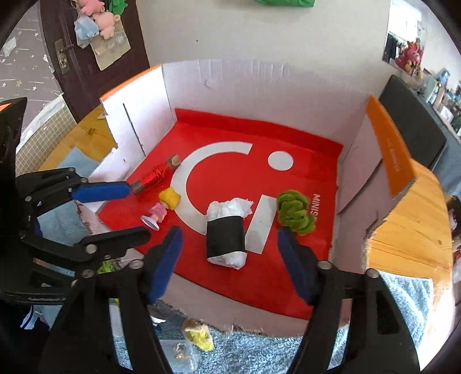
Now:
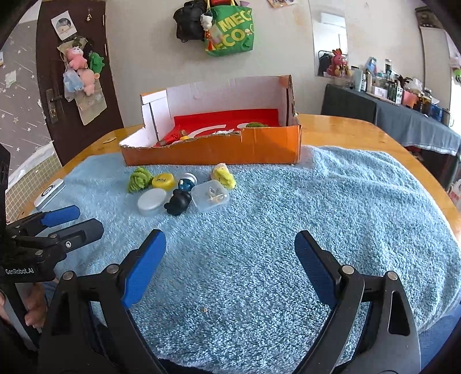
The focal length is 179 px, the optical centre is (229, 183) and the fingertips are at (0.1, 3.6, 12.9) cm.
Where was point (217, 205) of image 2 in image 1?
[184, 364]
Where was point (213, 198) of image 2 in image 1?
[180, 358]
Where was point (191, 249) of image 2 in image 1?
out of view
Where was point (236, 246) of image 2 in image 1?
out of view
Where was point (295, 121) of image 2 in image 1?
[364, 260]
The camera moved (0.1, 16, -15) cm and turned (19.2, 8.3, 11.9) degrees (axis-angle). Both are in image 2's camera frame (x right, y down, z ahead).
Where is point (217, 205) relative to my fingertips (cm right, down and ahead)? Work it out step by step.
Same point in image 1: (184, 364)
Lens distortion: too large to triangulate
Estimated depth: about 17.4 cm
Right of the camera = (x - centre x) * depth / focal length = (217 - 229) * 17.4 / 179 = -1.2 cm
Down from the camera = (y - centre y) * depth / focal length = (205 - 183) * 17.4 / 179 = 2.1 cm
From the fingertips = (right, down, depth) - fingertips = (-1.2, 2.1, 17.4) - (0.1, 3.6, 12.9) = (-1.3, -1.5, 4.5) cm
Between the fingers? no
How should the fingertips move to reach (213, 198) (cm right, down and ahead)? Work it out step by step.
Same point in image 1: (180, 358)
Lens distortion: too large to triangulate
Estimated depth: about 16.8 cm
Right of the camera = (x - centre x) * depth / focal length = (213 - 229) * 16.8 / 179 = -1.5 cm
Down from the camera = (y - centre y) * depth / focal length = (198 - 183) * 16.8 / 179 = 1.4 cm
From the fingertips = (right, down, depth) - fingertips = (-1.5, 1.4, 16.8) - (0.1, 3.6, 12.9) = (-1.6, -2.2, 3.9) cm
Between the fingers? no
